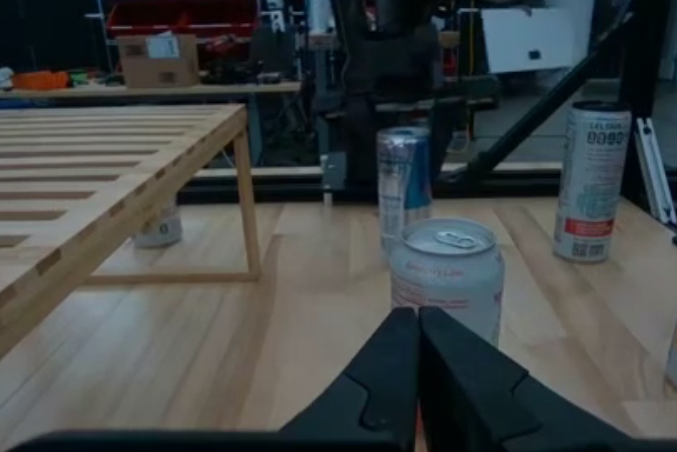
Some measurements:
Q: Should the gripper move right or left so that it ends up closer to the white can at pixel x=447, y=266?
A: right
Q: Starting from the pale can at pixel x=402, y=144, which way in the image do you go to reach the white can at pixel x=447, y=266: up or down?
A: down
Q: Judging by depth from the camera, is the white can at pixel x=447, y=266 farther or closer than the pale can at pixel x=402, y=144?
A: closer
